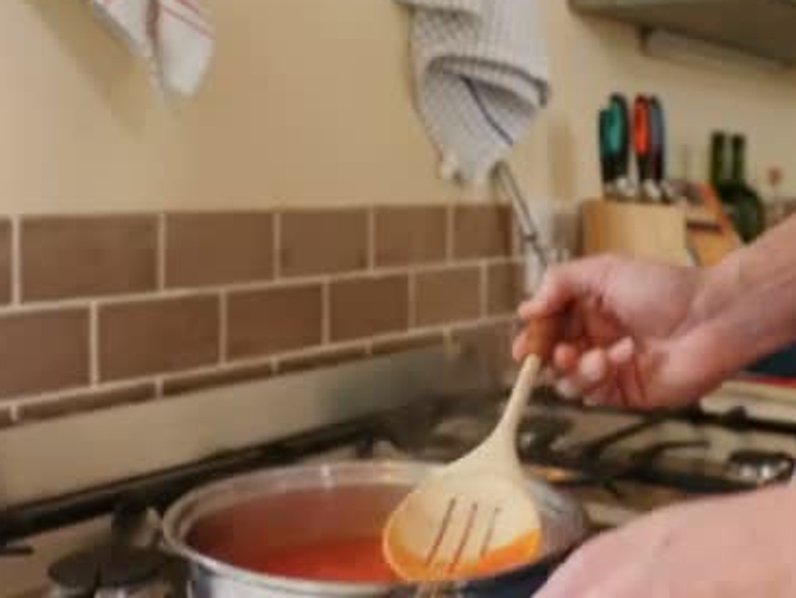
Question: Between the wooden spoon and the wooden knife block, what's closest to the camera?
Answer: wooden spoon

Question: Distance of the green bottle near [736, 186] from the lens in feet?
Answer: 8.2

